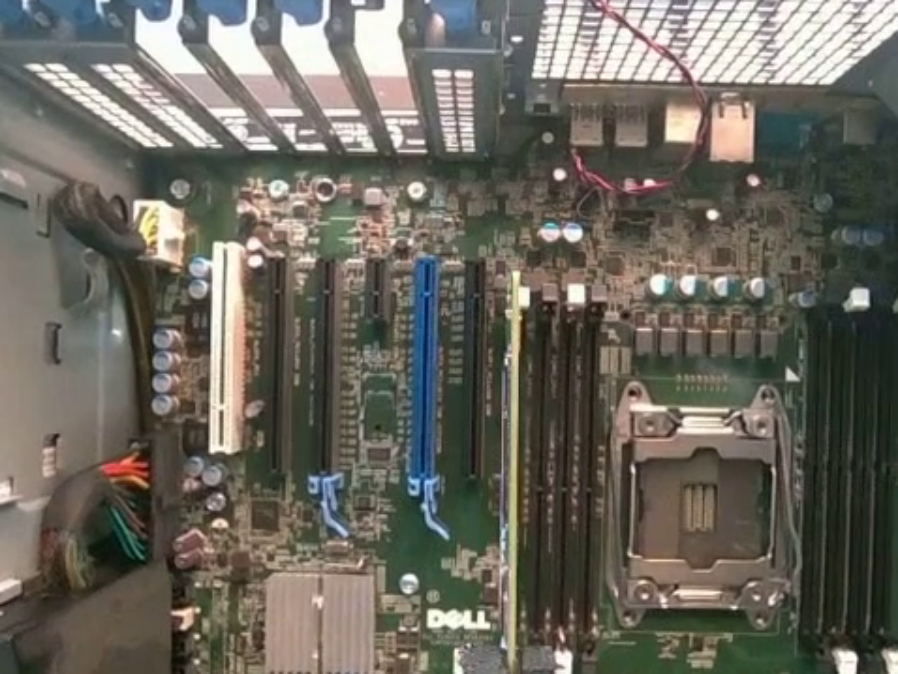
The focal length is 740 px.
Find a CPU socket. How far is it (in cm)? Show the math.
Pixel: (699, 504)
Edge pixels: (697, 608), (700, 407)
Span in the image = √((700 − 697)² + (608 − 407)²) = 201 px
Physical span ≈ 8.4 cm
Distance from the camera = focal length × physical span ÷ span in the image = 740 × 8.4 ÷ 201 = 30.9 cm
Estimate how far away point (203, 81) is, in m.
0.233
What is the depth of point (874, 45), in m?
0.239
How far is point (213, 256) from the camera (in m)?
0.299
